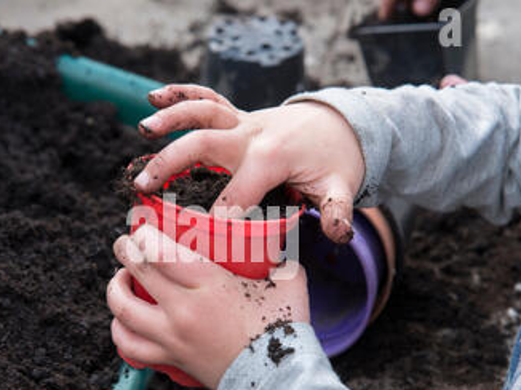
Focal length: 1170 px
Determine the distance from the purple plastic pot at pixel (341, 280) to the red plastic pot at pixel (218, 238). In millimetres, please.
About 286 millimetres.
